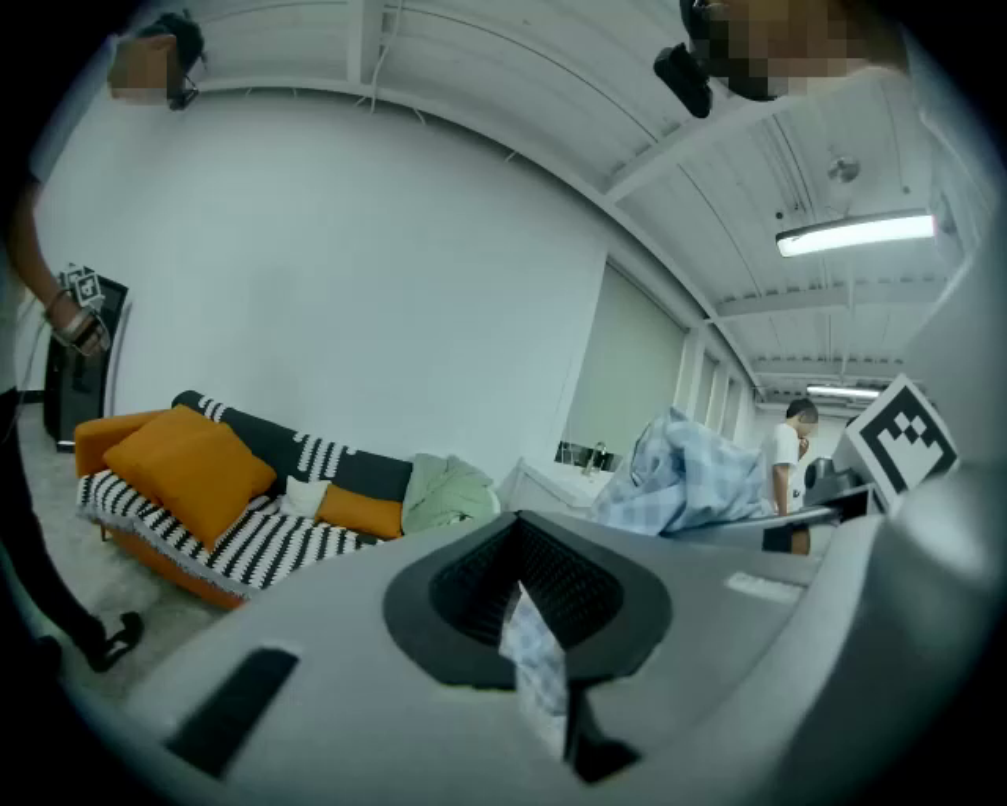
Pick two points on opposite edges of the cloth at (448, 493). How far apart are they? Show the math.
Real size: about 38.7 cm
Edge pixels: (406, 493), (490, 493)
Apparent size = 490 - 406 = 84 px
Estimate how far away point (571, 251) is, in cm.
145.5
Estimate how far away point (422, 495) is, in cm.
102.2
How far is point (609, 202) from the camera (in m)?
1.339
